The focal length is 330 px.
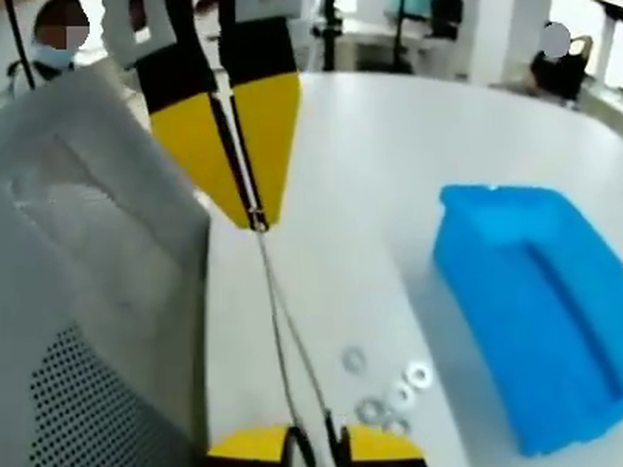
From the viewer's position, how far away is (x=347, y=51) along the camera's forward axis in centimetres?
234.5

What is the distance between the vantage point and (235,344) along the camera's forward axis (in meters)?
0.17

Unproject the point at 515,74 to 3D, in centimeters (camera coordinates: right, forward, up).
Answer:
(233.2, 293.7, 190.6)

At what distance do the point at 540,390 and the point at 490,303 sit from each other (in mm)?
56

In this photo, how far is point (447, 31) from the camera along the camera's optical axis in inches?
72.41

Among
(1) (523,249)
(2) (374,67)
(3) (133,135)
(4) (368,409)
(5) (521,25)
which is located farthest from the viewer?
(5) (521,25)

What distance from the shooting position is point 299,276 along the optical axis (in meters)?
0.21

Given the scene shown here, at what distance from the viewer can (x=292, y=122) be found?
95 mm

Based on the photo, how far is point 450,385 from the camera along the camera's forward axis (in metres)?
0.15

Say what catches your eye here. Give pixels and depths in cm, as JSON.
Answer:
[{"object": "tweezers", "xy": [277, 336], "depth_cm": 17.4}]

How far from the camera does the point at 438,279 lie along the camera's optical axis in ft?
0.68

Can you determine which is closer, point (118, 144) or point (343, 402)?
point (343, 402)

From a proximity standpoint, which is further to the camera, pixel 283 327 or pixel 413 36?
pixel 413 36

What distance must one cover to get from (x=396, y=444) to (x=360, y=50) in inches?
103.75

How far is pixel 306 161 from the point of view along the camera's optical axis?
32.7 centimetres

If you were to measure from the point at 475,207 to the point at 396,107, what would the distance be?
0.33 m

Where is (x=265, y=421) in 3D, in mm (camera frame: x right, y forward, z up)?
(-22, 136, -89)

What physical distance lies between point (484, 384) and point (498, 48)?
4.04 m
